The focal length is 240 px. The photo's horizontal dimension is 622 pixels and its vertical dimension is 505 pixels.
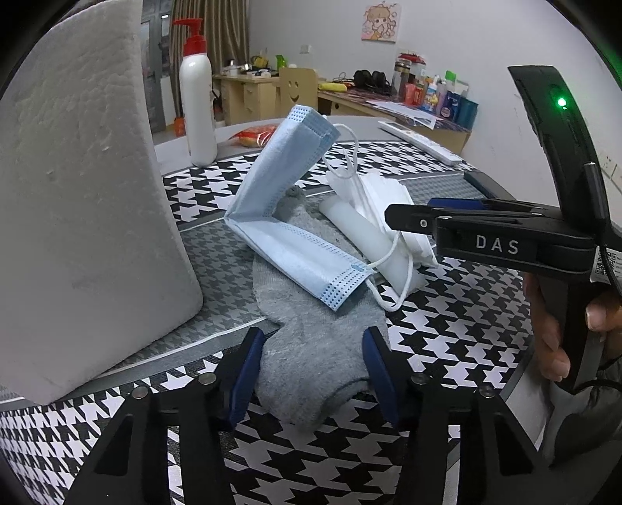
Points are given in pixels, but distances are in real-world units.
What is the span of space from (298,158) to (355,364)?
12.6 centimetres

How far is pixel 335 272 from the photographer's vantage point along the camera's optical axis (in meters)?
0.129

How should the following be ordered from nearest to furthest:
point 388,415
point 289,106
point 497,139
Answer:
point 388,415 → point 497,139 → point 289,106

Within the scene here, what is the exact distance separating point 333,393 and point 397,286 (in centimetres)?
8.6

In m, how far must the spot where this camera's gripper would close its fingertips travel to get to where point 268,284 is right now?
0.039

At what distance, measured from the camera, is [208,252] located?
0.165 m

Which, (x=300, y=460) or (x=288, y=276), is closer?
(x=300, y=460)

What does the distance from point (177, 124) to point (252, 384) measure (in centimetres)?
338.3

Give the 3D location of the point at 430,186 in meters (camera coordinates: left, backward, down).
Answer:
(-0.153, -0.271, -0.109)

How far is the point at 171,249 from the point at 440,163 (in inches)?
16.40

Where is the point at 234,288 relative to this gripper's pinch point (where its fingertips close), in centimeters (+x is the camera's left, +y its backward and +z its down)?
(5.0, -1.7, -2.3)

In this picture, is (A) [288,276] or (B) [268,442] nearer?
(B) [268,442]

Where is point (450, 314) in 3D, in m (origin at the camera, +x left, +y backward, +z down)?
(-0.098, -0.148, 0.031)

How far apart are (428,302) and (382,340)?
75mm

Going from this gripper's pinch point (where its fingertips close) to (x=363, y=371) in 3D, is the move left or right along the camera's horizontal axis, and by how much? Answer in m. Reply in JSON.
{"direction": "right", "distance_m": 0.024}

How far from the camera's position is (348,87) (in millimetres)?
975

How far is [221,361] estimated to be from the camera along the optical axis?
8.5cm

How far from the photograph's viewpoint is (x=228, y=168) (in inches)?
10.00

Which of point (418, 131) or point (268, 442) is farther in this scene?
point (418, 131)

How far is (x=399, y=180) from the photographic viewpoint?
26.7cm

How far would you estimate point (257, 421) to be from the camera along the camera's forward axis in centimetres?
9.8

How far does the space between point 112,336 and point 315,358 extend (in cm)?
10.7

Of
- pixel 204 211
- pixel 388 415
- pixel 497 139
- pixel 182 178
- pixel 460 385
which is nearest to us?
pixel 388 415

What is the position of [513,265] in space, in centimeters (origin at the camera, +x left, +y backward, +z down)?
(-8.7, -7.6, -0.2)

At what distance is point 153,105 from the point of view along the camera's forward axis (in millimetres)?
2233

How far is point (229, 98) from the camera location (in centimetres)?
184.1

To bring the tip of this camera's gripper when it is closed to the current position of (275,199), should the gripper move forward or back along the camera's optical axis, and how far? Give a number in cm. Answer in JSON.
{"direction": "forward", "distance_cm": 3.3}
